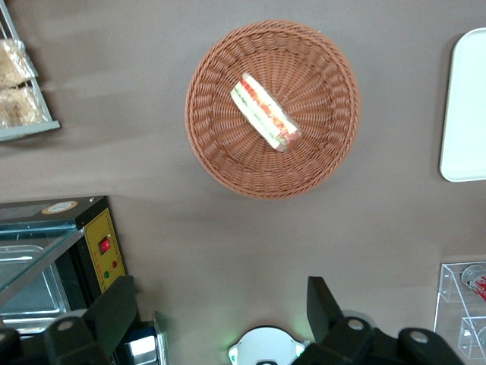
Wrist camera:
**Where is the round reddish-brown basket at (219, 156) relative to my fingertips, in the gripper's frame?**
33 millimeters left, 43 millimeters up and 407 millimeters forward

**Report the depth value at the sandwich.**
457 millimeters

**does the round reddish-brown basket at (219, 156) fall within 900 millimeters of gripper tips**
Yes

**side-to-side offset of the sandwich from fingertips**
44 millimeters right

